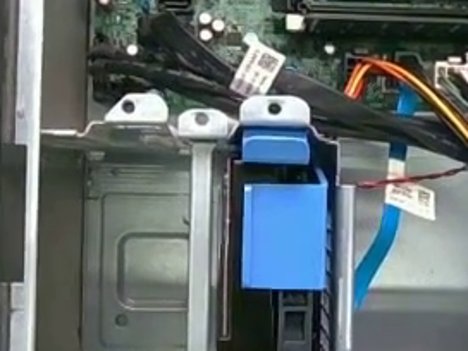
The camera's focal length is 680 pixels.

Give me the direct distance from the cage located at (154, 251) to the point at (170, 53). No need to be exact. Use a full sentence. The vector from the cage located at (154, 251) to the point at (170, 53) has a length of 4 inches.
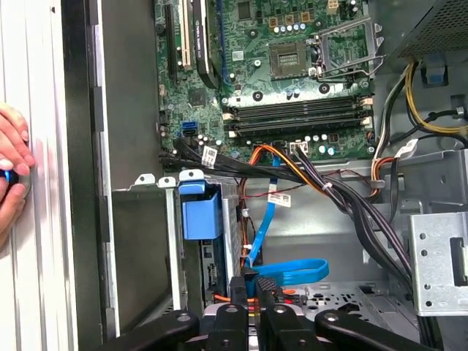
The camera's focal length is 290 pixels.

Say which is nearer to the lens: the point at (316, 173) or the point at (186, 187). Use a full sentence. Of the two, the point at (316, 173) and the point at (186, 187), the one nearest the camera is the point at (186, 187).
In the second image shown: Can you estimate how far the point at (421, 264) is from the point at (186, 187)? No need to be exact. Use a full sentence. The point at (421, 264) lies at a distance from the point at (186, 187) of about 6 inches.
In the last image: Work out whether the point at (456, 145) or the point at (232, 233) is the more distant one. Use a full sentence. Of the point at (456, 145) and the point at (232, 233), the camera is farther from the point at (456, 145).
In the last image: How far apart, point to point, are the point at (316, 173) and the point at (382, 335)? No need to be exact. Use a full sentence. From the point at (316, 173) to the point at (382, 335) it is 7 inches.
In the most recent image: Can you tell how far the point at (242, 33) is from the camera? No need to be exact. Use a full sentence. The photo places the point at (242, 33) at a depth of 13 inches.
